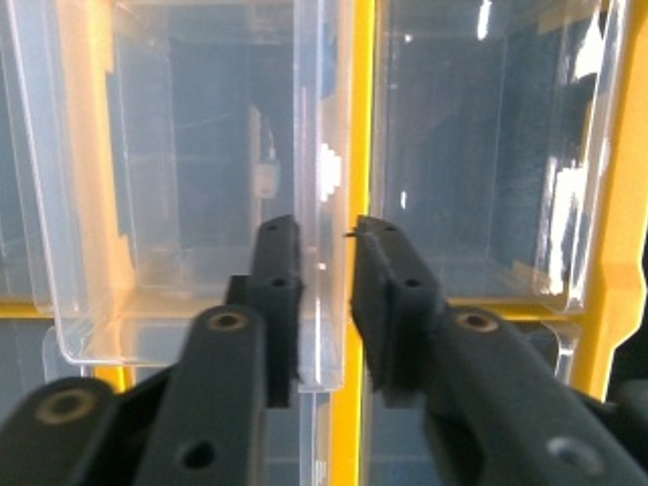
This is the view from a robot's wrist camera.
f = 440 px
<question>Given the surface at column 335, row 114 and the surface at column 124, row 331, return the one closer to the camera.
[a] the surface at column 335, row 114 [b] the surface at column 124, row 331</question>
<answer>a</answer>
<question>Is the surface at column 112, row 300 set back farther from the camera than the surface at column 276, row 335?
[a] No [b] Yes</question>
<answer>b</answer>
<question>distance from camera to the surface at column 620, row 51?
[a] 0.23 metres [b] 0.16 metres</question>
<answer>b</answer>
<question>the depth at the surface at column 632, row 146?
[a] 0.16 metres [b] 0.33 metres [c] 0.08 metres [d] 0.66 metres</question>
<answer>a</answer>
<question>How far does the surface at column 124, row 331 sit from the surface at column 568, row 270?
[a] 0.17 metres [b] 0.44 metres [c] 0.28 metres [d] 0.11 metres</question>
<answer>a</answer>
<question>I want to know how far the surface at column 620, row 51 is from the surface at column 632, row 146.
[a] 0.07 metres [b] 0.03 metres [c] 0.13 metres</question>
<answer>b</answer>
